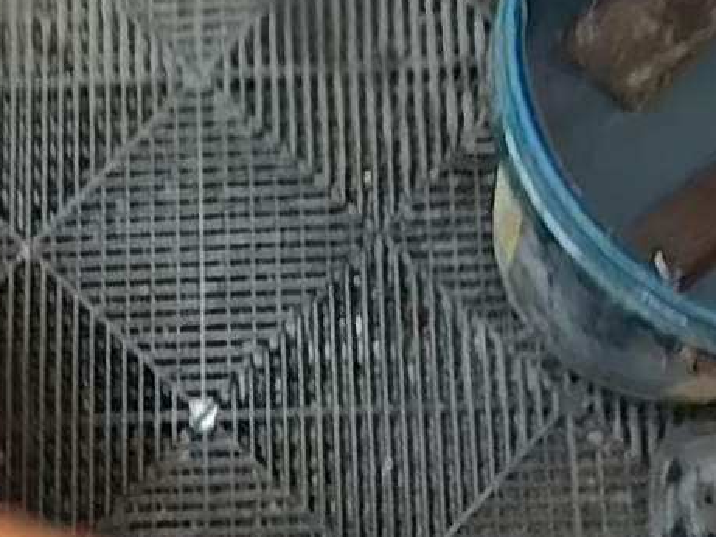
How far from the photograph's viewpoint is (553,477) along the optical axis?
0.74m

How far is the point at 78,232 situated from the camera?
80.5 centimetres

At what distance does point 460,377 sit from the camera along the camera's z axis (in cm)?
75.8

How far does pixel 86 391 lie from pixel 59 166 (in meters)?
0.19

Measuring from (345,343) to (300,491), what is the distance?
12.1 cm

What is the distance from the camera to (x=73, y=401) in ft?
2.50

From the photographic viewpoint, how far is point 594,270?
18.04 inches

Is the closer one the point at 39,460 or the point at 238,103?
the point at 39,460

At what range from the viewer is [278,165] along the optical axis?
814 mm

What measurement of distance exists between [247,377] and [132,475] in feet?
0.38

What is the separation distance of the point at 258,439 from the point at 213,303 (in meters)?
0.12

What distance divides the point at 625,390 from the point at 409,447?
0.17m

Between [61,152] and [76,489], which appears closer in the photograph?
[76,489]

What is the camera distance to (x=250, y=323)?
778 millimetres

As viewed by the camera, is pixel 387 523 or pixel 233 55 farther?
pixel 233 55

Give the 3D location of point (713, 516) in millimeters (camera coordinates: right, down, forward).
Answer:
(248, 173, 663)

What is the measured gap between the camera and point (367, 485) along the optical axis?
73.7 centimetres

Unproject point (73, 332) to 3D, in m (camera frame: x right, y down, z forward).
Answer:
(-0.227, 0.052, 0.779)

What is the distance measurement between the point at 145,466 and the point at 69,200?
23.1 cm

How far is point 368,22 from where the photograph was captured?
33.31 inches

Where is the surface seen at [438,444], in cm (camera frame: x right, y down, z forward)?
(6.2, 13.6, 74.2)
